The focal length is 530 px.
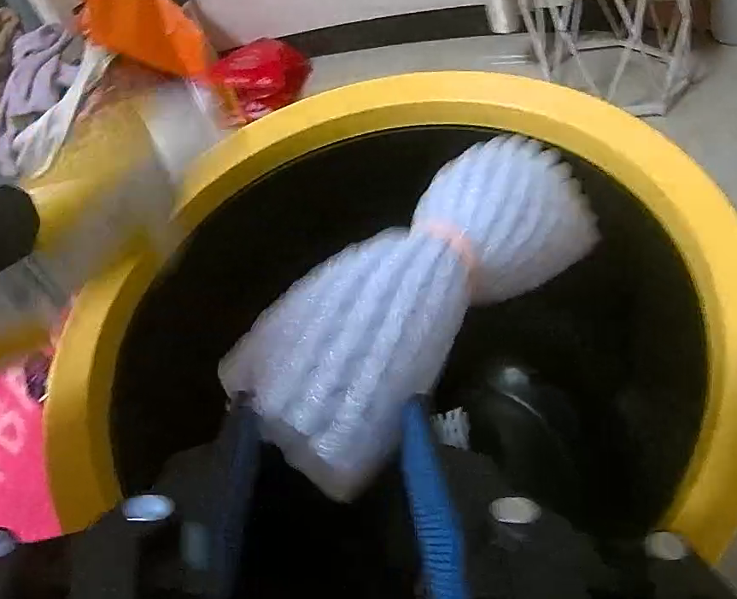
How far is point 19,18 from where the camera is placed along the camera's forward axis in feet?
4.542

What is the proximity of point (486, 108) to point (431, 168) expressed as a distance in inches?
1.76

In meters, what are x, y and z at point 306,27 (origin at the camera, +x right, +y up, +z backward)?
(-0.185, 0.850, -1.480)

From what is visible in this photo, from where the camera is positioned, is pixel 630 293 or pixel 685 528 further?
pixel 630 293

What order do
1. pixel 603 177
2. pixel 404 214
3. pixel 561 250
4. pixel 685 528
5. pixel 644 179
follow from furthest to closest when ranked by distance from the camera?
pixel 404 214 > pixel 603 177 > pixel 644 179 > pixel 561 250 > pixel 685 528

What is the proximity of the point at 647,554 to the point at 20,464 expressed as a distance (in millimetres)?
283

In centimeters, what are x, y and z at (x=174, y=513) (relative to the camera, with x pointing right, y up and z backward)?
(-3.1, -3.5, -7.6)

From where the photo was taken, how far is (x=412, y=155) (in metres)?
0.261

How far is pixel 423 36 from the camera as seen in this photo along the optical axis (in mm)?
1398

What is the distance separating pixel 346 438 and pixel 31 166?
162.0 cm

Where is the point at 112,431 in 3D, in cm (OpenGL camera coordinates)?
(-10.0, -5.3, -18.5)

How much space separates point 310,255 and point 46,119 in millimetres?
1378

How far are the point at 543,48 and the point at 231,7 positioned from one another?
39.68 inches

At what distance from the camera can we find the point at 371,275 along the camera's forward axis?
0.123m

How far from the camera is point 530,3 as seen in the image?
38.08 inches

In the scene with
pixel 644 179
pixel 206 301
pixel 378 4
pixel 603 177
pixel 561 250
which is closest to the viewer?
pixel 561 250

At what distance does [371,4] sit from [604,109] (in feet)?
4.545

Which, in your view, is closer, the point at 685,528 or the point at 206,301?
the point at 685,528

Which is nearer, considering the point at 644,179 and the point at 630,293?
the point at 644,179

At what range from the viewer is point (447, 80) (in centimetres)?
24.3

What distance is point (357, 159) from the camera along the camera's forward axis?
267 millimetres

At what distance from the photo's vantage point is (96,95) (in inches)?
49.06

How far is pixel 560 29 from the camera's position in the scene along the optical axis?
854 mm
